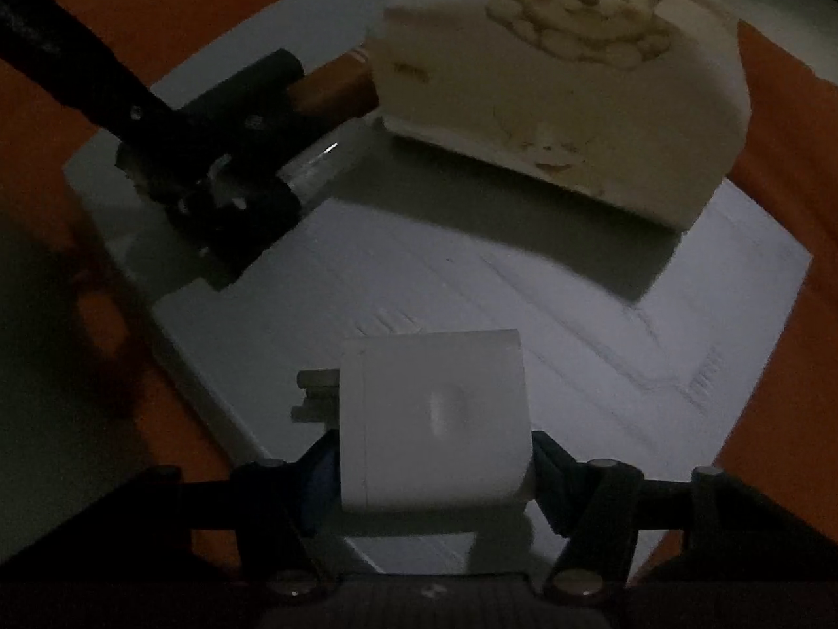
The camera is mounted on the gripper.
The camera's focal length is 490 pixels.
The white plug-in charger @ (x=432, y=410): how wide? A rough figure will do.
0.05 metres
How far into the scene is the white plug-in charger @ (x=432, y=410), counting from the camera? A rough figure will do.
0.13 metres
